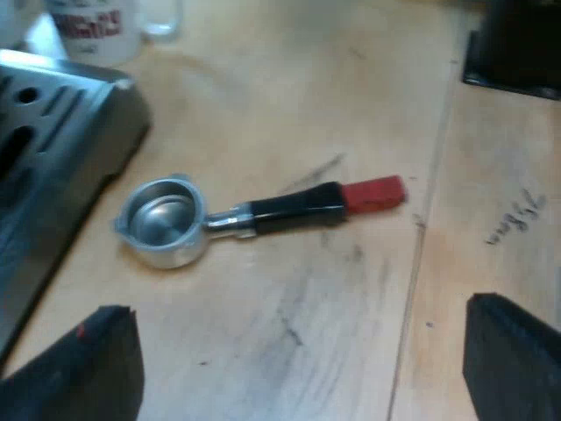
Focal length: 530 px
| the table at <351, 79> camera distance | 19.7 inches |
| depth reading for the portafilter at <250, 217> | 15.1 inches |
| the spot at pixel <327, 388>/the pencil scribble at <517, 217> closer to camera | the spot at pixel <327, 388> |
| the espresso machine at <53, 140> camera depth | 14.9 inches |
